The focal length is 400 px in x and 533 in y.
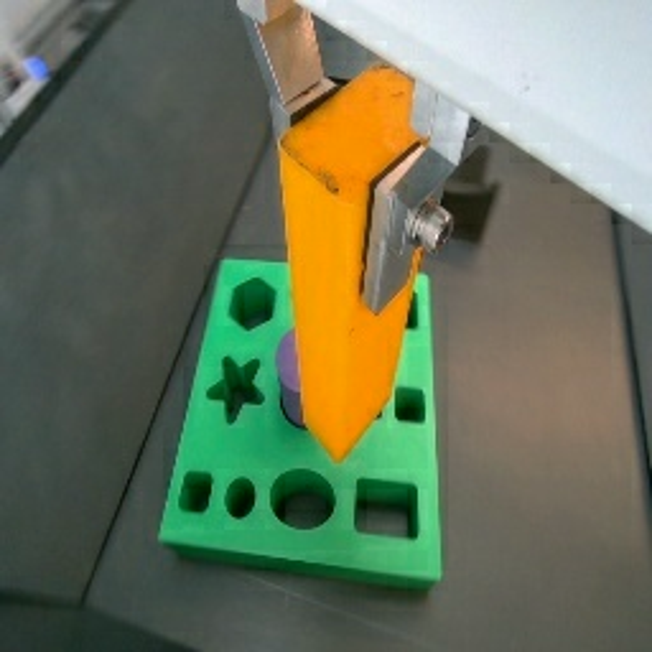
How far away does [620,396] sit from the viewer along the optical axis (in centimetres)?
41.9

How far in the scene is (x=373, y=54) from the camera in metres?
0.656

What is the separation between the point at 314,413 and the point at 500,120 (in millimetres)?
165

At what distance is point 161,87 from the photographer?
489 mm

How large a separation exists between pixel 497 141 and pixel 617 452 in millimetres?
370

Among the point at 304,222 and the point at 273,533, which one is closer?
the point at 304,222

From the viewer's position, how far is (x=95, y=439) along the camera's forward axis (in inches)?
14.94

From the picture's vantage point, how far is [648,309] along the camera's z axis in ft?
1.451

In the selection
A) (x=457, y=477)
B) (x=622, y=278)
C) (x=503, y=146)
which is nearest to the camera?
(x=457, y=477)

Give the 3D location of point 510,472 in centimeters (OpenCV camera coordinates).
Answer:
(18.9, 10.6, 39.0)

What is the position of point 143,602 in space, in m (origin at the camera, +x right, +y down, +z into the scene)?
(-0.155, 0.183, 0.352)

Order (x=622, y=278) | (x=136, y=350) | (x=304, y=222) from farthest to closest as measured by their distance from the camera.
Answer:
(x=622, y=278), (x=136, y=350), (x=304, y=222)

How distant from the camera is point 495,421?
0.413 meters

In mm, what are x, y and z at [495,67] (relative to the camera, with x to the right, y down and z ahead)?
(33, -36, 73)

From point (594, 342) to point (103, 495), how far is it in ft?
1.752

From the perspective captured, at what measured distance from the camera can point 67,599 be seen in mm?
344

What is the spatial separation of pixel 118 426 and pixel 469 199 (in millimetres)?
435

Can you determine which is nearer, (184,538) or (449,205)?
(184,538)

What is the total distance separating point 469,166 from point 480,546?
374 mm

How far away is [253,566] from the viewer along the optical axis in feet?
1.164

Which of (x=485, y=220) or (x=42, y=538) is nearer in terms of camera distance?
(x=42, y=538)

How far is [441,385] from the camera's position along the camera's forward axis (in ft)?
1.419

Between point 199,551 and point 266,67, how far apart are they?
31.2cm
